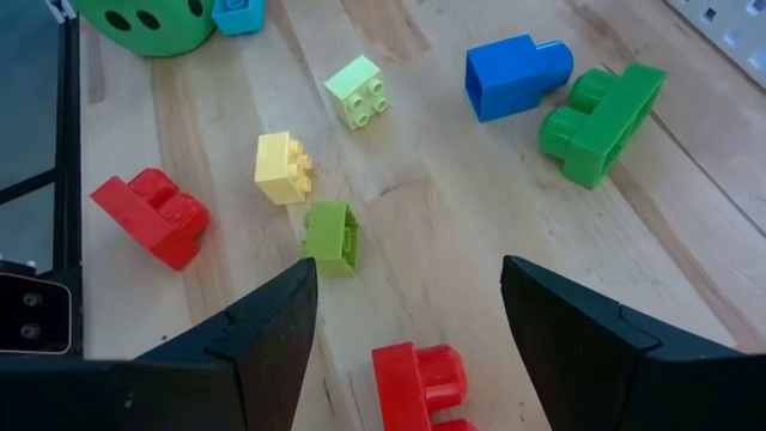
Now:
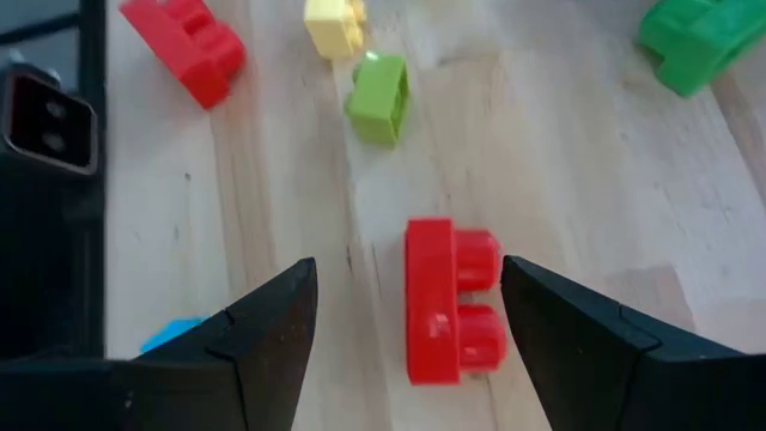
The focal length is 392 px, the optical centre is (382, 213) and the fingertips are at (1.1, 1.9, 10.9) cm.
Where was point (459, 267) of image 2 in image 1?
[425, 386]
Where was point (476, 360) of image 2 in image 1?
out of view
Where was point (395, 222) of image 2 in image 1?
[366, 349]
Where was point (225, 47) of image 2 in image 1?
[189, 214]
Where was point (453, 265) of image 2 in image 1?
[419, 385]
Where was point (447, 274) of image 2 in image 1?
[416, 394]
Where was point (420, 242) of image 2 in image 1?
[386, 367]
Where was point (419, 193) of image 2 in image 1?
[382, 317]
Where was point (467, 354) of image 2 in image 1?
out of view
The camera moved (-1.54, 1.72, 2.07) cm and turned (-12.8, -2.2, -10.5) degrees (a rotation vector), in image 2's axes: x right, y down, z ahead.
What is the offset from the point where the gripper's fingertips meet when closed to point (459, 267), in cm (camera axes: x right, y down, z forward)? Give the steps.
Same point in image 1: (425, 386)
Lens distortion: small
Corrected for the turn = (425, 386) rotated by (12.8, 2.2, 10.5) degrees = (414, 296)
Shift in x = 414 - 459 = -45 px
Pixels from centre = 414 - 382 = 32 px
Depth = (focal length · move right - pixels from centre · move ahead) / shift = (392 · (-1.54) - 32 · 2.07) / (-45) = (-603.68 - 66.24) / (-45) = -669.92 / (-45) = 14.9 cm
Right of the camera = (x - centre x) · depth / focal length = (459 - 382) · 14.9 / 392 = 2.9 cm
Down from the camera = (y - centre y) · depth / focal length = (267 - 213) · 14.9 / 392 = 2.1 cm
Offset = (right, down, depth) - fingertips = (2.9, 2.1, 14.9) - (1.1, 1.9, 10.9) = (1.8, 0.2, 4.0) cm
If I closed now, would that point be between the fingertips? no
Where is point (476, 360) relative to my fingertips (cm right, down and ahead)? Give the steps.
Same point in image 1: out of view, so can't triangulate
Depth by eye ≈ 14.9 cm
Right of the camera = (x - centre x) · depth / focal length = (476 - 382) · 14.9 / 392 = 3.6 cm
Down from the camera = (y - centre y) · depth / focal length = (360 - 213) · 14.9 / 392 = 5.6 cm
Offset = (right, down, depth) - fingertips = (3.6, 5.6, 14.9) - (1.1, 1.9, 10.9) = (2.5, 3.7, 4.0) cm
If I closed now, would that point be between the fingertips? no
